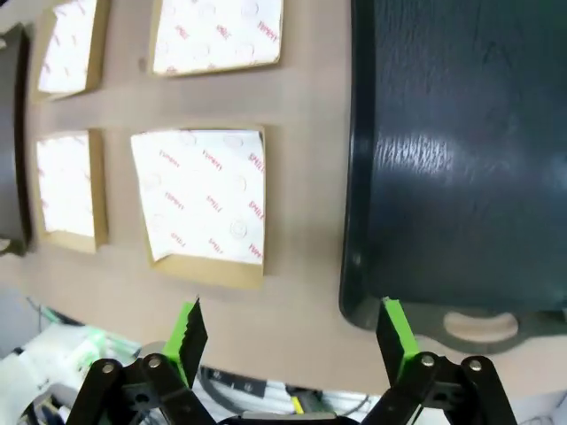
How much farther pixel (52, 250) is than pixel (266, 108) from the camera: 12.7 cm.
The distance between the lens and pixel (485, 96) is 22.1 cm.
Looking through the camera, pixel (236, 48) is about 26.2 cm away.
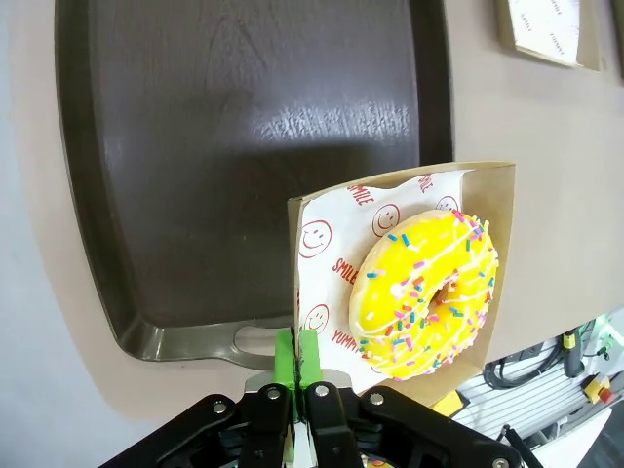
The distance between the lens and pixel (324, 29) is 22.6 cm.
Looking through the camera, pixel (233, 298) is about 28.8 cm away.
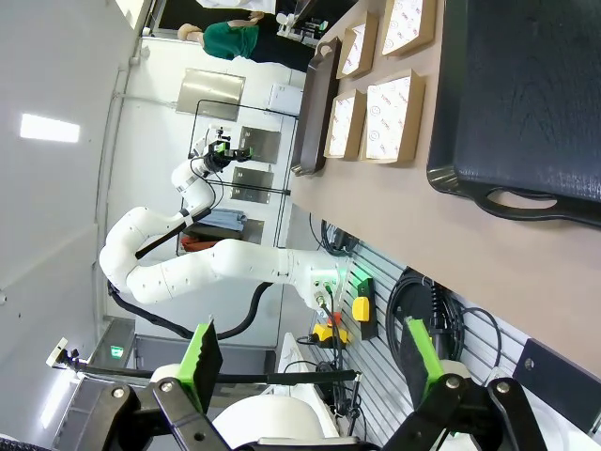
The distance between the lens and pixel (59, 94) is 208.7 cm.
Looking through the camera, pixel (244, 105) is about 403.1 cm away.
